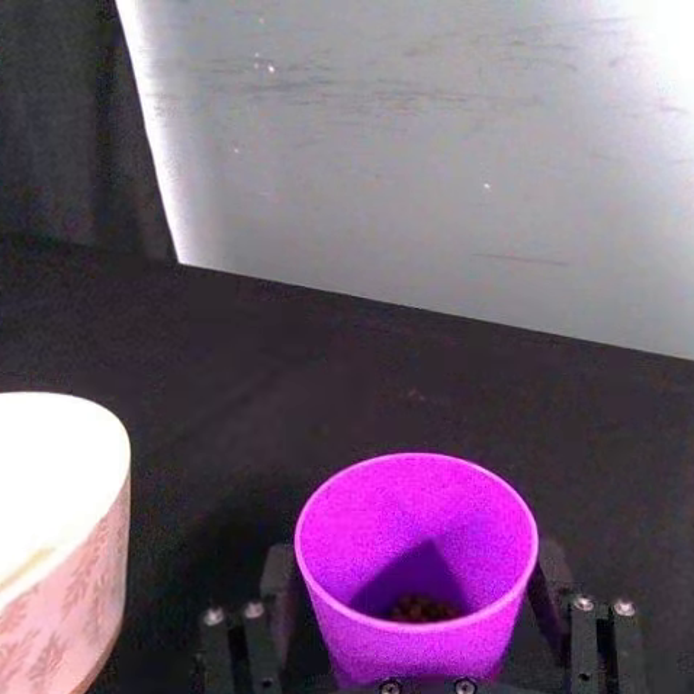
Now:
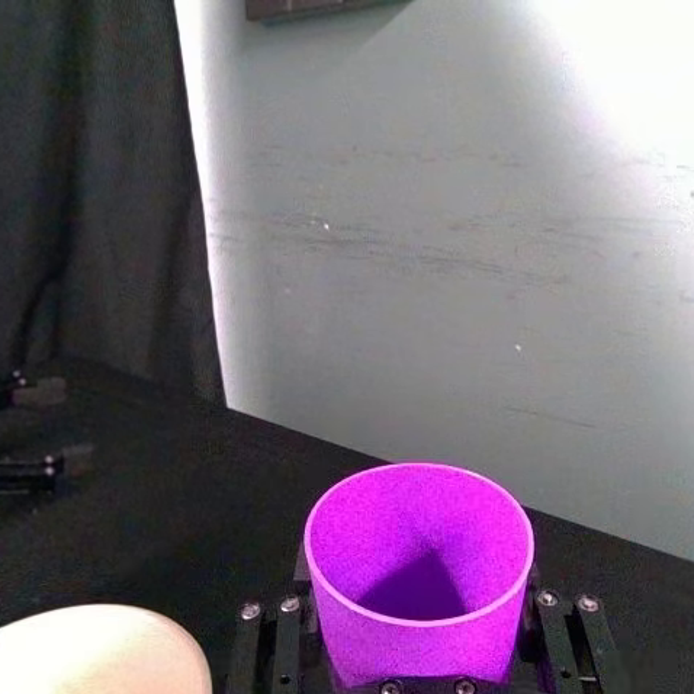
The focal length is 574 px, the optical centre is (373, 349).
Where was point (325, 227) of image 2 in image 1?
[270, 69]
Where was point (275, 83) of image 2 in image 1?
out of view
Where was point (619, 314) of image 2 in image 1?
[593, 135]
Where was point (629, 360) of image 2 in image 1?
[604, 187]
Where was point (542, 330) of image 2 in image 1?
[511, 163]
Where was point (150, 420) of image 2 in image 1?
[88, 278]
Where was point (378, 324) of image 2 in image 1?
[336, 177]
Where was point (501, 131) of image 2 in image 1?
out of view
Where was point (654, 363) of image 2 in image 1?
[631, 188]
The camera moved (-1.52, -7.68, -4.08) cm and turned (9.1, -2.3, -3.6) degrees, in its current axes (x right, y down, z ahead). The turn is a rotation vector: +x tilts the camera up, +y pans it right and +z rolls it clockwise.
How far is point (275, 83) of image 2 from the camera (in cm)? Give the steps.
Match in image 1: out of view, so can't triangulate
Depth: about 87.0 cm
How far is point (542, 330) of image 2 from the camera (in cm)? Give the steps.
Match in image 1: (511, 163)
Lens distortion: small
Without the rotation = (511, 163) rotated by (-9.1, 2.3, 3.6) degrees = (538, 267)
Shift in y = 267 - 330 = -63 px
Pixels from centre = 267 - 349 = -82 px
Depth = (focal length * move down - pixels from centre * move ahead) / shift = (574 * (-7.68) - (-82) * (-4.08)) / (-63) = (-4408.32 - 334.56) / (-63) = -4742.88 / (-63) = 75.3 cm
